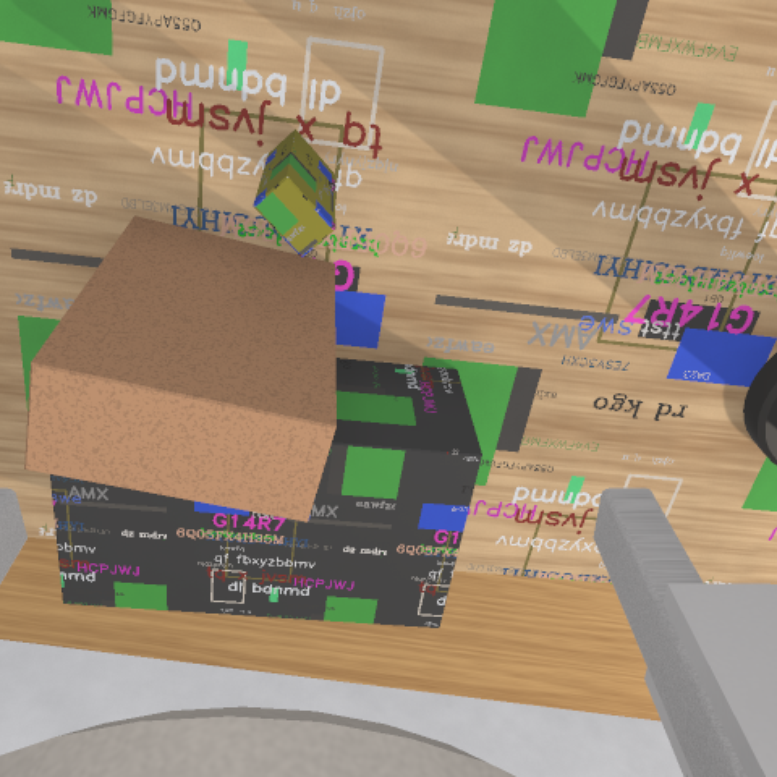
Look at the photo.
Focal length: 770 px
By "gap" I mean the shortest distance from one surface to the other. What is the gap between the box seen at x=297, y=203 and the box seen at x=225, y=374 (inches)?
1.2 inches
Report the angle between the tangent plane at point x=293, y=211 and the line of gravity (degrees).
90 degrees
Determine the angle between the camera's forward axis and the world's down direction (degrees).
31 degrees
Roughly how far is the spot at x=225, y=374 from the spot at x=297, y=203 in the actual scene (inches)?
2.9 inches
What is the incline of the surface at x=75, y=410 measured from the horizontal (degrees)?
0 degrees
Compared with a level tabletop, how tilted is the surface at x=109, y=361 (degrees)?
90 degrees
